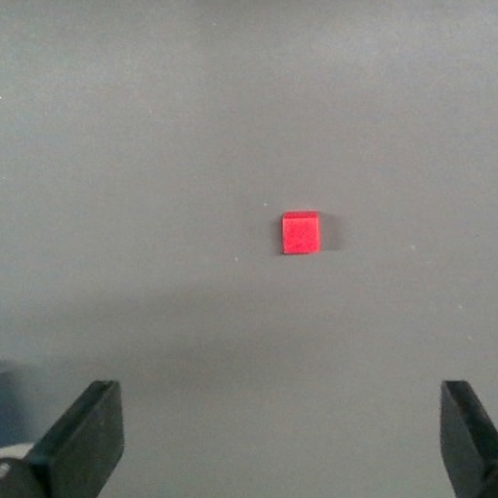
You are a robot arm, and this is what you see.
To grasp the red cube, the gripper must open about 3.6cm.
The red cube has a depth from the camera of 55.0cm.
